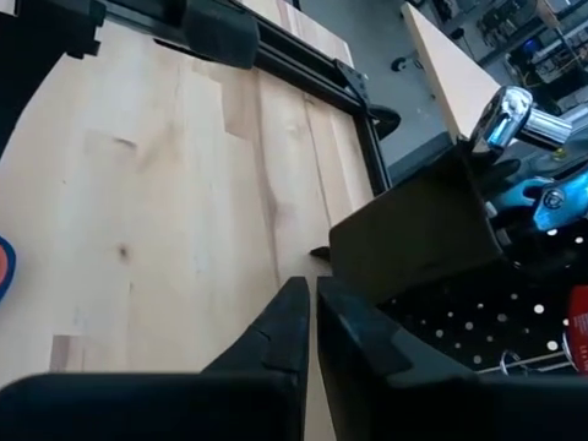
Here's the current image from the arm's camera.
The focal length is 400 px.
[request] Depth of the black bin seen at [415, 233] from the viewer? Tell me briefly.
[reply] The estimated depth of the black bin seen at [415, 233] from the camera is 0.281 m.
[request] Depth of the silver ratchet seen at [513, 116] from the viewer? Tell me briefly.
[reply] The estimated depth of the silver ratchet seen at [513, 116] from the camera is 0.244 m.
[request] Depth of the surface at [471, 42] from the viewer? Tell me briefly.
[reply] The estimated depth of the surface at [471, 42] from the camera is 3.277 m.
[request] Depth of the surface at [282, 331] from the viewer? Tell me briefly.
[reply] The estimated depth of the surface at [282, 331] from the camera is 0.071 m.
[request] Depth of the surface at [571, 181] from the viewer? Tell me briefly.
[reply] The estimated depth of the surface at [571, 181] from the camera is 0.268 m.
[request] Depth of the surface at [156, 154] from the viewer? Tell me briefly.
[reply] The estimated depth of the surface at [156, 154] from the camera is 0.323 m.
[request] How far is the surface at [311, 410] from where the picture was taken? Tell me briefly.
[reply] From the viewpoint of this photo, the surface at [311, 410] is 0.320 m away.
